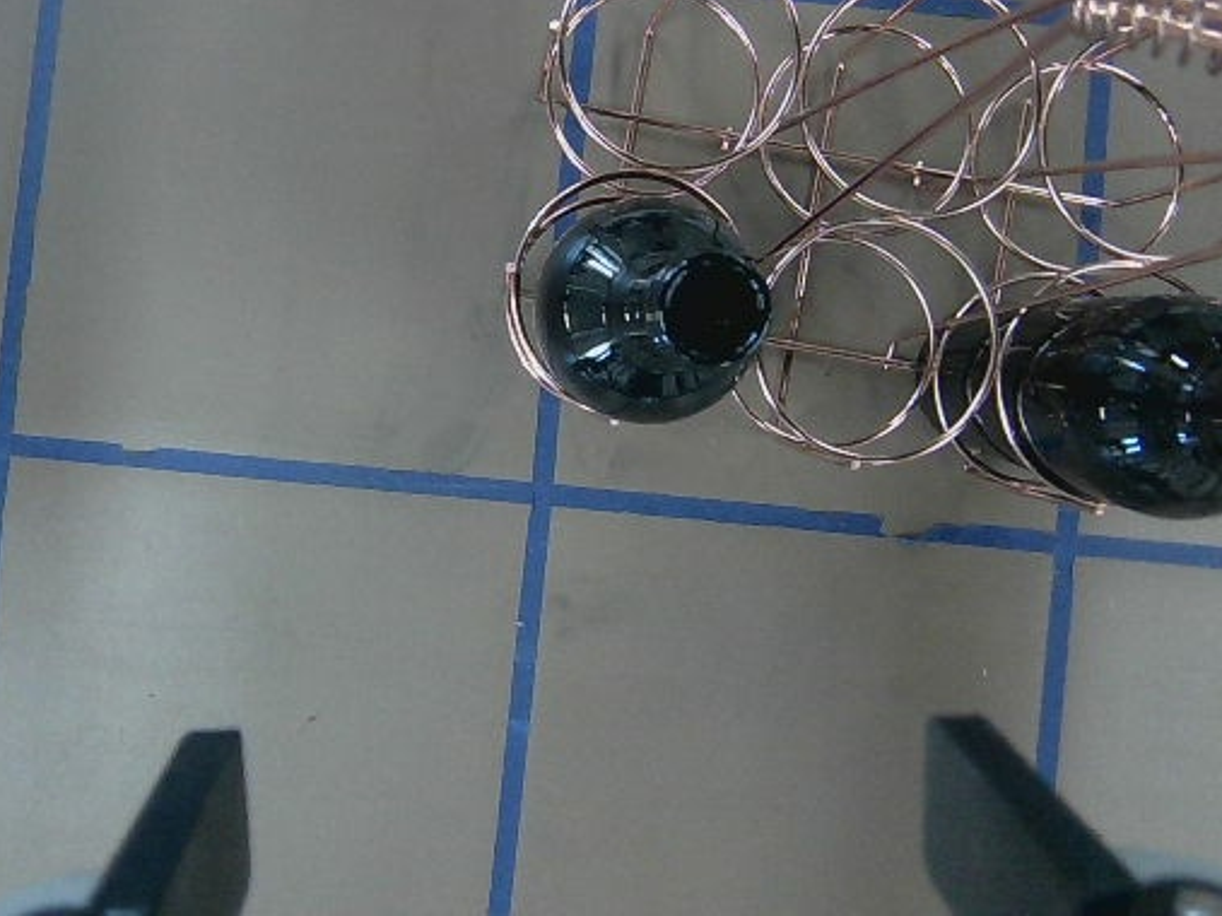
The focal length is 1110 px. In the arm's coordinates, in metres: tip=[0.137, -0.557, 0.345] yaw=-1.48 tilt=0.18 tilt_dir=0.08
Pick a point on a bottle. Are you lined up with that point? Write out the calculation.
Bottle: pixel (651, 300)
Spot straight below the gripper: (525, 530)
Offset right in the picture ≈ 0.026 m
Offset up in the picture ≈ 0.075 m
Picture right, in the arm's axes = (cos(yaw), sin(yaw)) = (cos(-1.48), sin(-1.48)) = (0.091, -0.996)
Picture up, in the arm's axes = (-sin(yaw), cos(yaw)) = (0.996, 0.091)
Move = offset right × picture right + offset up × picture up = 0.026 × (0.091, -0.996) + 0.075 × (0.996, 0.091) = (0.077, -0.019) m
Goal = tip + move = (0.137, -0.557) + (0.077, -0.019) = (0.214, -0.576) m
Distance to move = √(0.077² + (-0.019)²) = 0.079 m
Lined up (within 0.02 m)? 0.079 ≥ 0.02, so no
